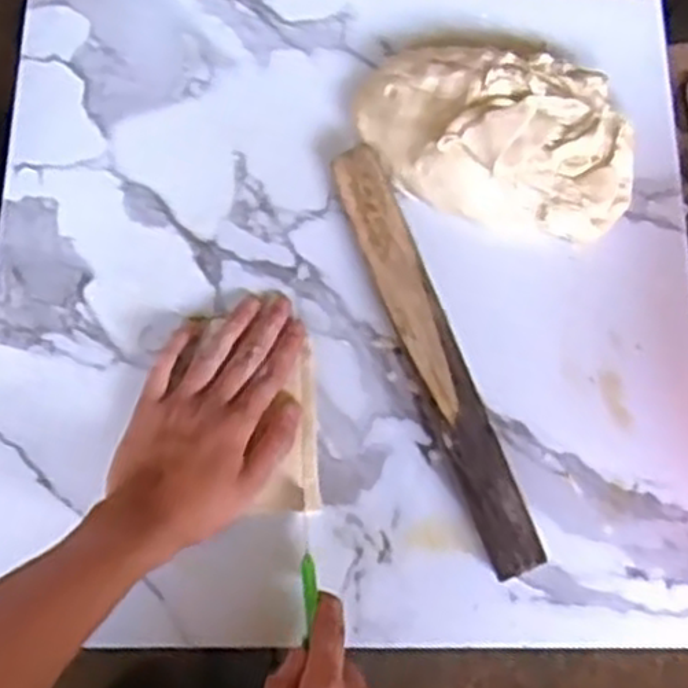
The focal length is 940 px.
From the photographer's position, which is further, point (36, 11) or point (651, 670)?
point (651, 670)

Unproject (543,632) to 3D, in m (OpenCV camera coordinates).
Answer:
(0.129, 0.186, 0.620)

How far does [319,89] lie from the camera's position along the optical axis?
701 mm

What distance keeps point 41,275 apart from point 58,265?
13 mm

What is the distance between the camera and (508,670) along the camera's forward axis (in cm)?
144.2

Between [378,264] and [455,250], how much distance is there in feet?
0.208

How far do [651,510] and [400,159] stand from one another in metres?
0.297

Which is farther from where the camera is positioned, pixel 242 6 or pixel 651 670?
pixel 651 670

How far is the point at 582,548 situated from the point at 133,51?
0.476 m

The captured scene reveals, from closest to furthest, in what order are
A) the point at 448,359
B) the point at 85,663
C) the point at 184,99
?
1. the point at 448,359
2. the point at 184,99
3. the point at 85,663

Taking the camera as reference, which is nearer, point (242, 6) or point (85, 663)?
point (242, 6)

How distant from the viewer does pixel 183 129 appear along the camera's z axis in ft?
2.229

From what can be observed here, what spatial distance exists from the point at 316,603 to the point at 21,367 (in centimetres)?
24.7

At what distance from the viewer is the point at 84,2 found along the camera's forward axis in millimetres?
702

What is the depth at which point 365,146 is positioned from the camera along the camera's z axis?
67.3 centimetres

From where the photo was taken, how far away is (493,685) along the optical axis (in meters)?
1.434

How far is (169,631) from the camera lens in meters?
0.596

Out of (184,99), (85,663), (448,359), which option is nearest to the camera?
(448,359)

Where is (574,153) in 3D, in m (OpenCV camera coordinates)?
(0.164, -0.136, 0.663)

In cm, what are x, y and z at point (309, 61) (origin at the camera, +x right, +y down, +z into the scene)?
(-2.6, -21.5, 70.7)

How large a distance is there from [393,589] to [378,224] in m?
0.243

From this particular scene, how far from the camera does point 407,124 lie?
666 mm

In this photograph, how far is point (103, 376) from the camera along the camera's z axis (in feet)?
2.061
